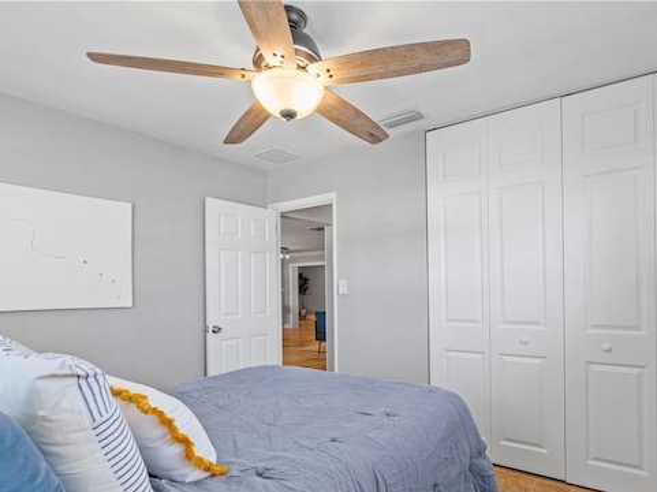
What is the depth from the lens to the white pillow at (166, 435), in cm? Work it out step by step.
Edge pixels: (106, 376), (227, 471)
Physical size across the line of sight ≈ 39.7 cm
Size in the image = √((227 − 106)² + (471 − 376)²) = 154 px
Focal length ≈ 410 px
Distance from the camera = focal length × physical size ÷ size in the image = 410 × 39.7 ÷ 154 = 105.7 cm
